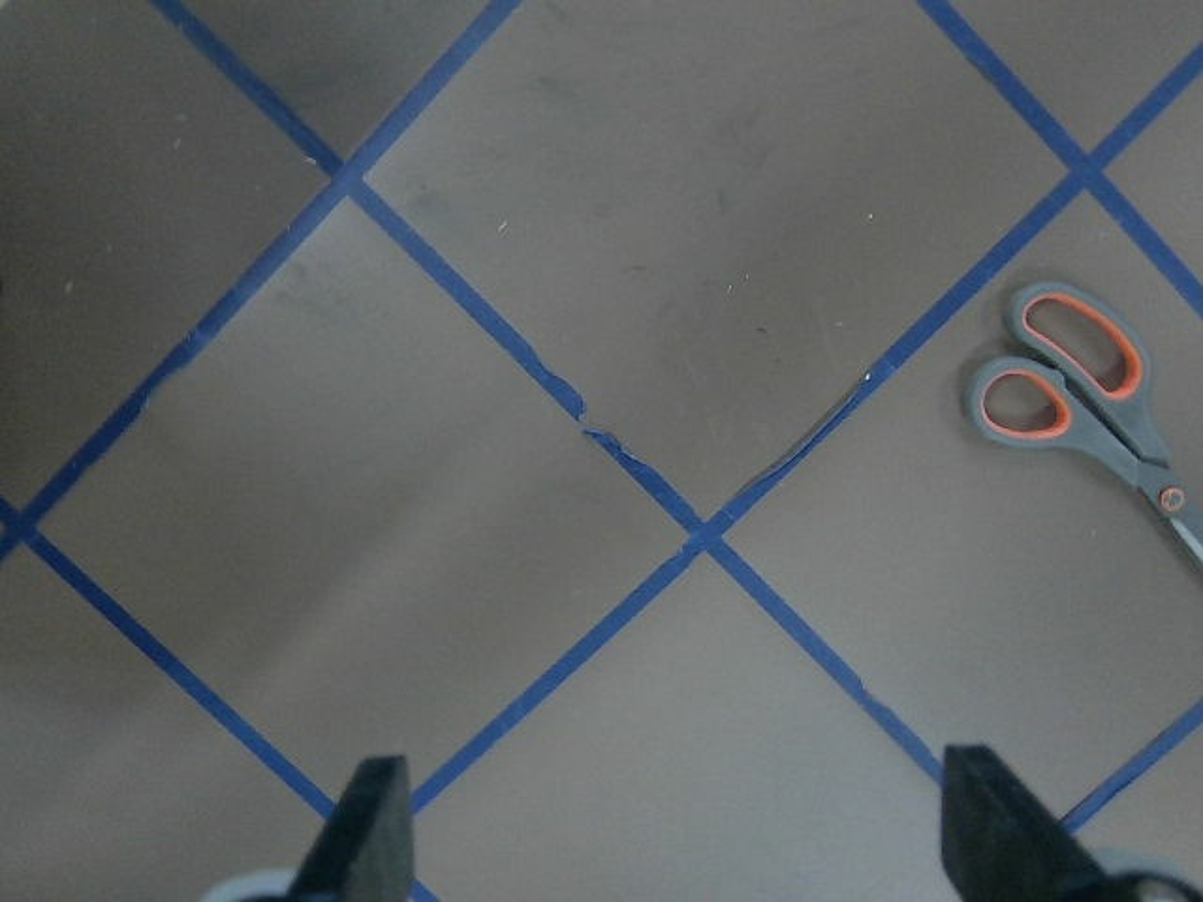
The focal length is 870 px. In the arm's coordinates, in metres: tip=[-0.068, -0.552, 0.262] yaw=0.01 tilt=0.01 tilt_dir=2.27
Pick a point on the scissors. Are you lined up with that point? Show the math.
Scissors: at (1100, 421)
Where the gripper would land: (637, 521)
Offset right in the image: about 0.210 m
Offset up in the image: about 0.045 m
Image right, in the arm's axes = (cos(yaw), sin(yaw)) = (cos(0.01), sin(0.01)) = (1.000, 0.010)
Image up, in the arm's axes = (-sin(yaw), cos(yaw)) = (-0.010, 1.000)
Move = offset right * image right + offset up * image up = 0.210 * (1.000, 0.010) + 0.045 * (-0.010, 1.000) = (0.210, 0.047) m
New position = tip + move = (-0.068, -0.552) + (0.210, 0.047) = (0.142, -0.505) m
Length of the move = sqrt(0.210^2 + 0.047^2) = 0.215 m
Lined up (within 0.02 m)? 0.215 >= 0.02, so no
